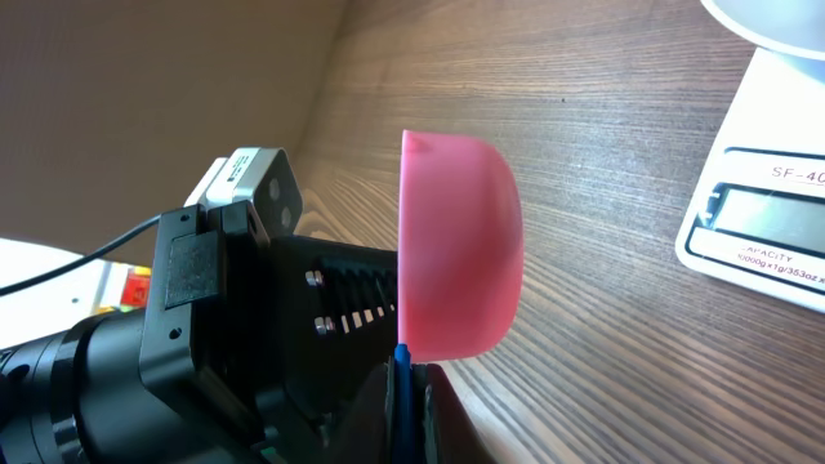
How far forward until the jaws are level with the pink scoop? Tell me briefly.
Roughly 3.2 cm.
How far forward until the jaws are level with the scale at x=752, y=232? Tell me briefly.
Roughly 10.2 cm.
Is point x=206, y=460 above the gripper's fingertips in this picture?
No.
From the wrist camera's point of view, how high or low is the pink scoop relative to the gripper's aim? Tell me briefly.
Offset is 2.8 cm up.
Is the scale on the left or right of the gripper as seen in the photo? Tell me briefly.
Right!
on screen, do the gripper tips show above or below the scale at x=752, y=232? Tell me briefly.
In the photo, the gripper tips are below the scale at x=752, y=232.
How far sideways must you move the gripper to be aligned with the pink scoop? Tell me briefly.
For the pink scoop: 1.4 cm to the right.
